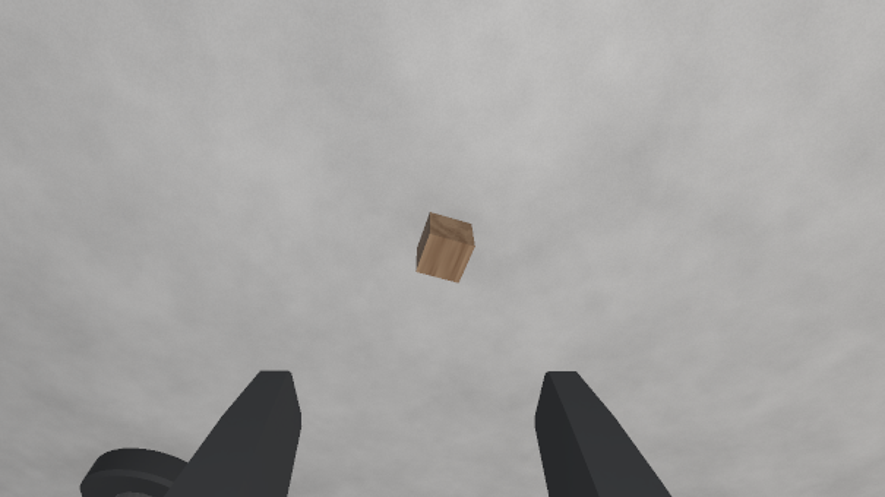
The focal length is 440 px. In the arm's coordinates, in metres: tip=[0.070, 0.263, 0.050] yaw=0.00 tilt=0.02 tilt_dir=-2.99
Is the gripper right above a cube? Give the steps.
Cube: pixel (445, 247)
Going straight down, the gripper lands at: (424, 180)
Offset right in the picture ≈ 0.010 m
Offset up in the picture ≈ -0.022 m
Picture right, in the arm's axes = (cos(yaw), sin(yaw)) = (cos(0.00), sin(0.00)) = (1.000, 0.000)
Picture up, in the arm's axes = (-sin(yaw), cos(yaw)) = (0.000, 1.000)
Move = offset right × picture right + offset up × picture up = 0.010 × (1.000, 0.000) + (-0.022) × (0.000, 1.000) = (0.010, -0.022) m
Target = tip + move = (0.070, 0.263) + (0.010, -0.022) = (0.080, 0.241) m
Distance to move = √(0.010² + (-0.022)²) = 0.024 m
Lined up (within 0.02 m)? 0.024 ≥ 0.02, so no
